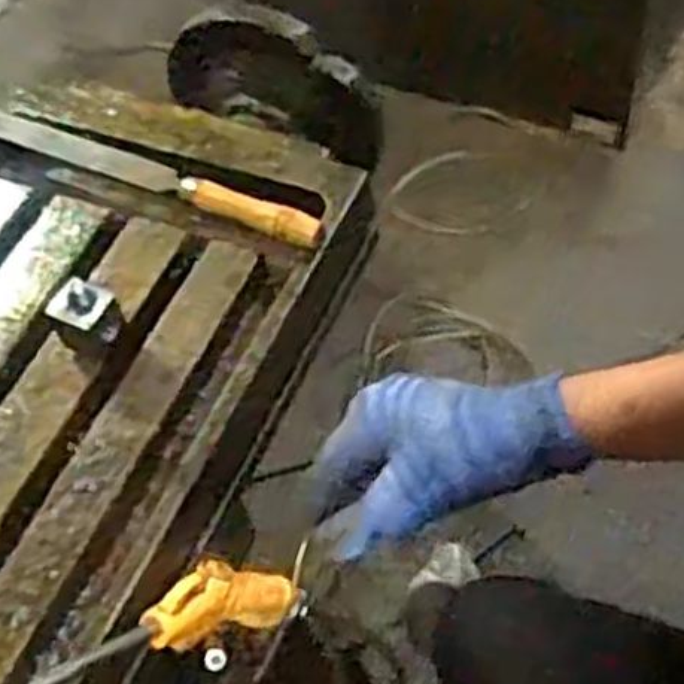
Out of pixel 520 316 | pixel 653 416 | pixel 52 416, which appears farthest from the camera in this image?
pixel 520 316

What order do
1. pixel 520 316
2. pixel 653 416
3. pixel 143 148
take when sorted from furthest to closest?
pixel 520 316
pixel 143 148
pixel 653 416

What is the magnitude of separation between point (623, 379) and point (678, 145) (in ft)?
4.82

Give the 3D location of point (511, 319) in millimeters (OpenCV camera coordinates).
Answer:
(285, -36, 1726)

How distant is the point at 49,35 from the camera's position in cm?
220.3

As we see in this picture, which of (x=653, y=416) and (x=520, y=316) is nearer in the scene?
(x=653, y=416)

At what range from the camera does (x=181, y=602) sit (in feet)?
1.59

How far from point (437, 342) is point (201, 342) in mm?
916

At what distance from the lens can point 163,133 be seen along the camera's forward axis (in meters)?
0.65

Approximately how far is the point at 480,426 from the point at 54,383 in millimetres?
225

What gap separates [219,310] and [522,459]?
19.7 cm

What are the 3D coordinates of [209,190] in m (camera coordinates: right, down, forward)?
(-0.071, -0.082, 0.593)

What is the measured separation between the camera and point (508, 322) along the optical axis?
1729mm

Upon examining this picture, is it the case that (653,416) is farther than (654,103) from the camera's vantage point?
No

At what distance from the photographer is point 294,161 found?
0.62 m

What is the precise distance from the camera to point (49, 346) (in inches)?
21.90

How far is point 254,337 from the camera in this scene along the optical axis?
0.56m

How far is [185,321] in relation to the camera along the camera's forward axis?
0.57 m

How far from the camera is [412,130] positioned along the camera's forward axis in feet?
5.94

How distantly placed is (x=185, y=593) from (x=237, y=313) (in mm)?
158

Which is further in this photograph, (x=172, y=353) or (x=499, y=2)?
(x=499, y=2)

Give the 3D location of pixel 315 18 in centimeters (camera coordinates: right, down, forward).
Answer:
(-4.2, -59.1, 199.5)

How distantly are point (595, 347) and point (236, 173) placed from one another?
120.4cm
